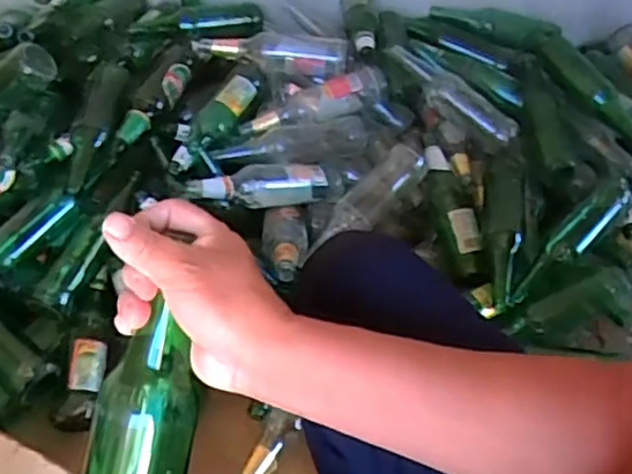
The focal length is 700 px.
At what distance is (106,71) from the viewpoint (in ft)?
3.684

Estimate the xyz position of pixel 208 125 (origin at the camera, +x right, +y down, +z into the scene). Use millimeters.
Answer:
(-171, -179, 1114)

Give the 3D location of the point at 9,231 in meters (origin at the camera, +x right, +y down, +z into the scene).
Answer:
(-0.432, -0.008, 1.008)

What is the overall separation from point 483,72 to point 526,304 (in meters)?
0.484

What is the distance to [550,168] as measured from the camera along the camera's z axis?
1.132 meters

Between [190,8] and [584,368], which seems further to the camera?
[190,8]

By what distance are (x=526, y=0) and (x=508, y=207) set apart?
566 millimetres

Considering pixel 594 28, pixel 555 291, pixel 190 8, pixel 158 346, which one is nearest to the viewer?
pixel 158 346

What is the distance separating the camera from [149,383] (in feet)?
1.469

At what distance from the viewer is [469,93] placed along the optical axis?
3.902ft

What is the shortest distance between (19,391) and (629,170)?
0.977m

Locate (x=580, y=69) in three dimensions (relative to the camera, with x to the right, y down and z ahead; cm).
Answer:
(47.9, -30.2, 122.7)

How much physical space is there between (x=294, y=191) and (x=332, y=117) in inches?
5.65

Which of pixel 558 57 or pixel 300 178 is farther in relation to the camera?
pixel 558 57

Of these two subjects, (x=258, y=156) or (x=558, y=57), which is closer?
(x=258, y=156)

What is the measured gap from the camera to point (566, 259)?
3.356 ft

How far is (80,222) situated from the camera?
3.390 ft

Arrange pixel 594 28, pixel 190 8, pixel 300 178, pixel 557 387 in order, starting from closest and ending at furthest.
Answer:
pixel 557 387
pixel 300 178
pixel 190 8
pixel 594 28

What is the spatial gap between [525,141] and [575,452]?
811mm

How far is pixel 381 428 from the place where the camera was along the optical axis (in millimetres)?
437

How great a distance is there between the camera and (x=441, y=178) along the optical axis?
111.8 centimetres

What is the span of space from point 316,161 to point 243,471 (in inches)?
19.35

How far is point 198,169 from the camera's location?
1082 millimetres
